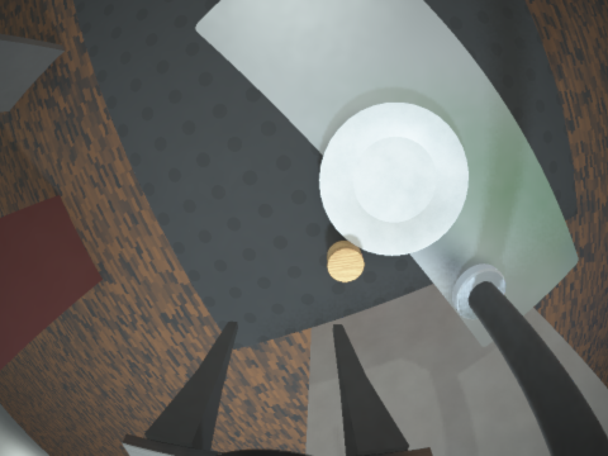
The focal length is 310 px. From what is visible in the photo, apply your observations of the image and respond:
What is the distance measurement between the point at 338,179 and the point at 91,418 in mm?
2647

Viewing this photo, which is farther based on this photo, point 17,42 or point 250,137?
point 17,42

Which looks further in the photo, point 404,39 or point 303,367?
point 303,367

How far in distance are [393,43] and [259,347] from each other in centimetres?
129.7

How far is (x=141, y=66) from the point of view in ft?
1.14

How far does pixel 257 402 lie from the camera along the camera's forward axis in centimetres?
145.0

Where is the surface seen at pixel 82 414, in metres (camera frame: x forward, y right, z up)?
(1.700, -1.740, -1.481)

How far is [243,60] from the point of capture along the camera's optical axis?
0.34 m

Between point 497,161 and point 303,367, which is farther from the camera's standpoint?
point 303,367

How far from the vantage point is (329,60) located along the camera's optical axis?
1.116 feet

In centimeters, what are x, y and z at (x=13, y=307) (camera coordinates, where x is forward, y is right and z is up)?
(73.6, -103.5, -28.4)

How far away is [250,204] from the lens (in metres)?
0.40

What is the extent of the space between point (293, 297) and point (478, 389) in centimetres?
48.1

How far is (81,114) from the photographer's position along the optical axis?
1.02 metres

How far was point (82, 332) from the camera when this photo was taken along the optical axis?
138.7 centimetres

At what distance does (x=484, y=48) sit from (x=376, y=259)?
1.090 feet

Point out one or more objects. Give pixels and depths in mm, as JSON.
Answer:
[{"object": "cylinder", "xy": [345, 261], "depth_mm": 391}, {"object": "plate", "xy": [394, 179], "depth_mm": 379}]

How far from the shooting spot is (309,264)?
1.396 feet
